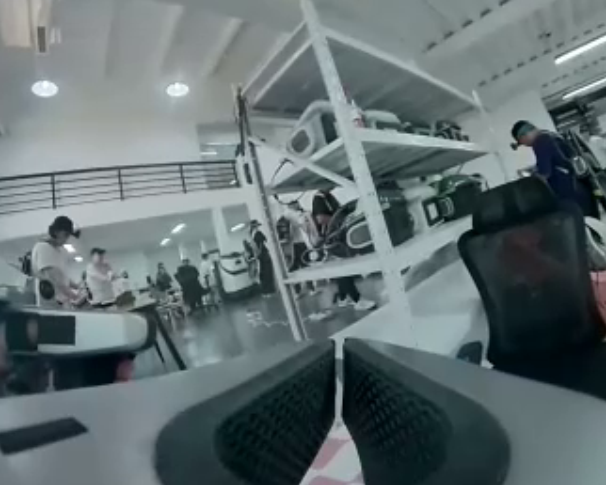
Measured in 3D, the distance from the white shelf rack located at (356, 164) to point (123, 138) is 6442 mm.
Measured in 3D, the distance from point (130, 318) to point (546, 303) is 1231 mm.
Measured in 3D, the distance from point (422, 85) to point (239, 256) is 5581 mm.
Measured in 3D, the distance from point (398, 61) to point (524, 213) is 917 mm.
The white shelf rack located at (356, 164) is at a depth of 821 mm.
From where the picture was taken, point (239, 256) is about 6410 mm away.
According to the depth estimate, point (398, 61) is 1144 mm from the camera.
